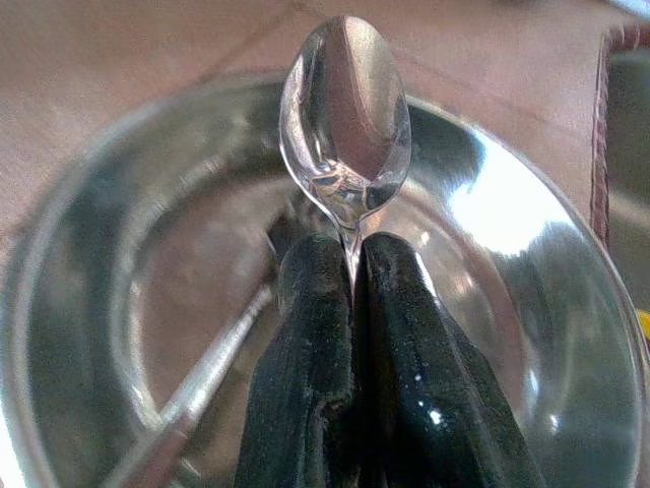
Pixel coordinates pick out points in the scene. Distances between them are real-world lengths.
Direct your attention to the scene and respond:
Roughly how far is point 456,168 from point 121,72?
0.504 ft

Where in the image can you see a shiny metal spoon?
(346, 113)

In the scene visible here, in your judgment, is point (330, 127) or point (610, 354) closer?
point (330, 127)

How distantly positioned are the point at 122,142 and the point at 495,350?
0.156 m

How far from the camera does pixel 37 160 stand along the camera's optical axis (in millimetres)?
140

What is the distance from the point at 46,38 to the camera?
181 mm

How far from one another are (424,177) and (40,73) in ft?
0.545

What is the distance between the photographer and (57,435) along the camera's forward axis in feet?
0.313

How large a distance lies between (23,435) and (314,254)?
79 mm

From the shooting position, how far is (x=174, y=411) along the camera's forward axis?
11.1 centimetres

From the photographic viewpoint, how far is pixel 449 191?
179 millimetres

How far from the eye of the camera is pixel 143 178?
0.145 meters

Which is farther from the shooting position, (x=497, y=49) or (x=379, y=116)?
(x=497, y=49)

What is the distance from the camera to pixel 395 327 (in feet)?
0.212

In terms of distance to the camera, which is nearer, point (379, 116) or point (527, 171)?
point (379, 116)

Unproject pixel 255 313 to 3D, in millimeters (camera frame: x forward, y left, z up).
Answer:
(132, 24, -22)

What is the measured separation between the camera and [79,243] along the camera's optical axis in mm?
123

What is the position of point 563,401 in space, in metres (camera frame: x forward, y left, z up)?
(0.134, -0.077, -0.052)
